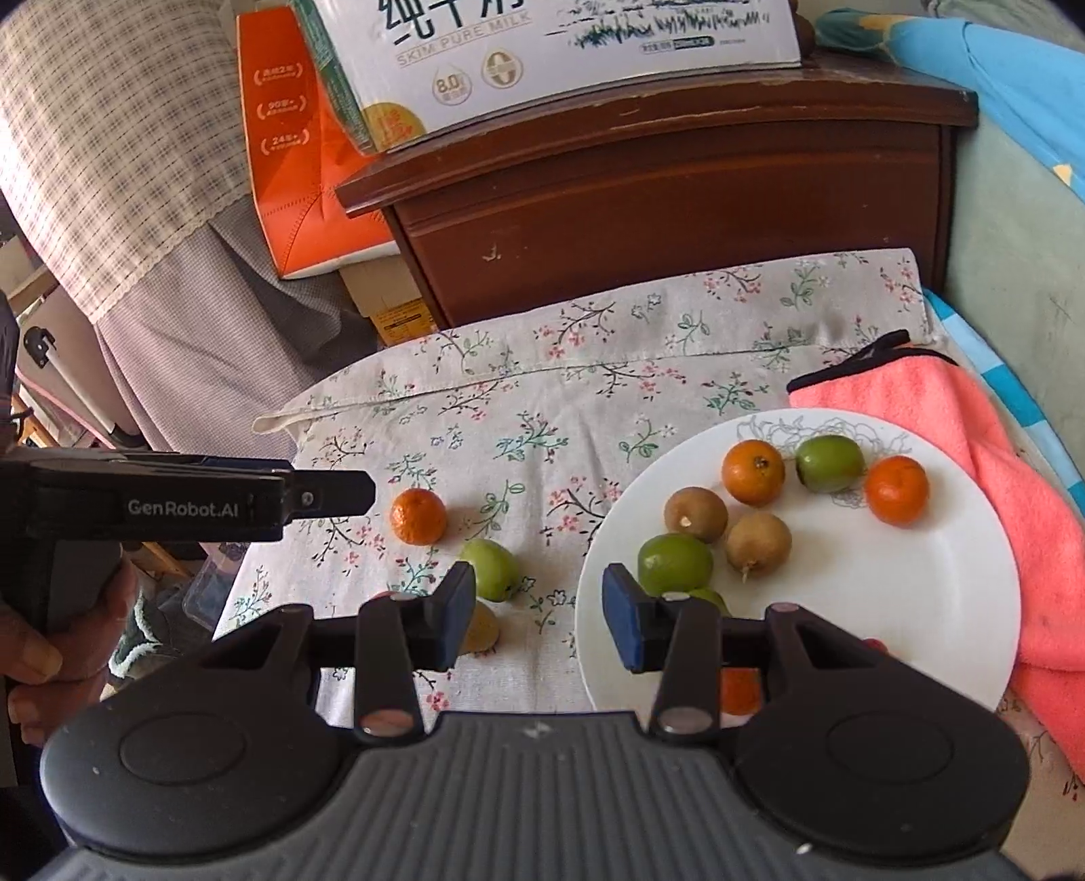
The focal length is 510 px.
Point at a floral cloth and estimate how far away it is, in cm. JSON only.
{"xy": [529, 420], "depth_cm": 33.6}
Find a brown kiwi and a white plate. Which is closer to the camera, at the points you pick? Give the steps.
Brown kiwi: pixel (695, 512), depth ≈ 21.2 cm
White plate: pixel (932, 588), depth ≈ 16.2 cm
Comparison: 16.2 < 21.2
Closer to the camera: white plate
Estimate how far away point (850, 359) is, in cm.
29.2
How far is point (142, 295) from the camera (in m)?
0.43
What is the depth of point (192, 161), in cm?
37.9
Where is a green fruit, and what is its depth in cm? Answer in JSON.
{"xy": [831, 463], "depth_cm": 20.3}
